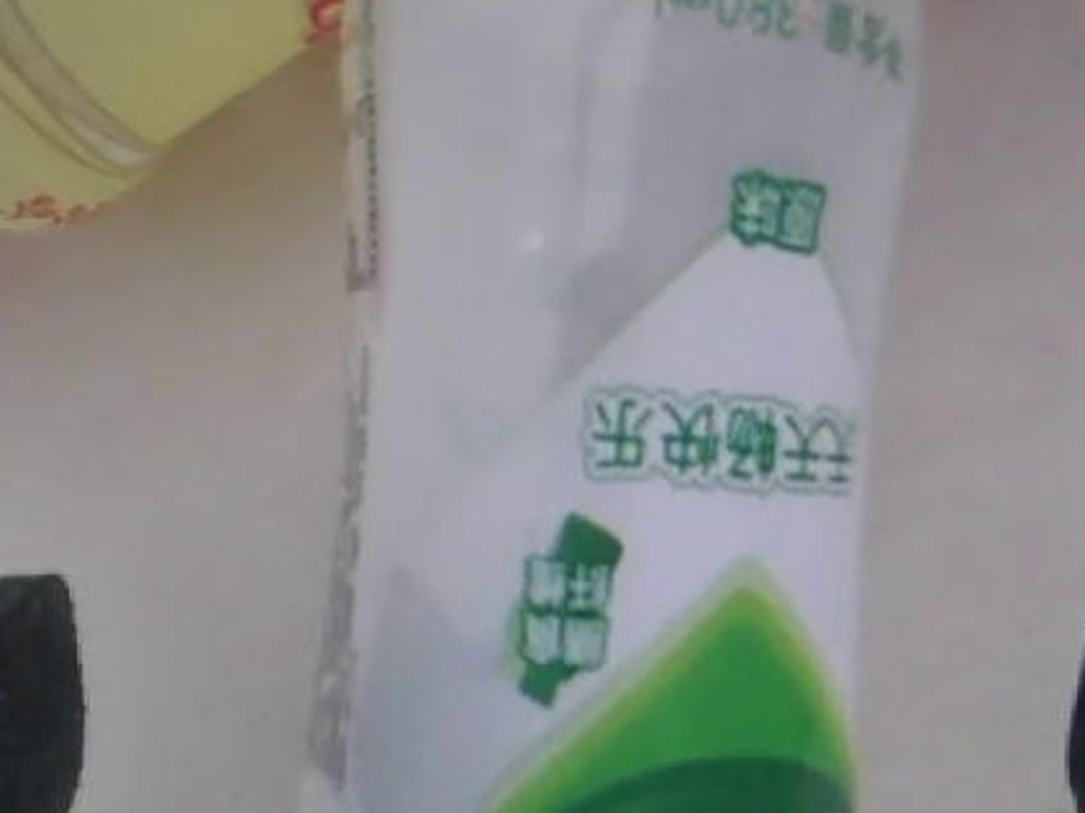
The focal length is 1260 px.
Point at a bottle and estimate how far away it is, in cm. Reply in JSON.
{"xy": [580, 783], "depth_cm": 10.9}
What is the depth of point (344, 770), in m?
0.119
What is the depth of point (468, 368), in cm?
11.8
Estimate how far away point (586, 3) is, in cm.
11.7
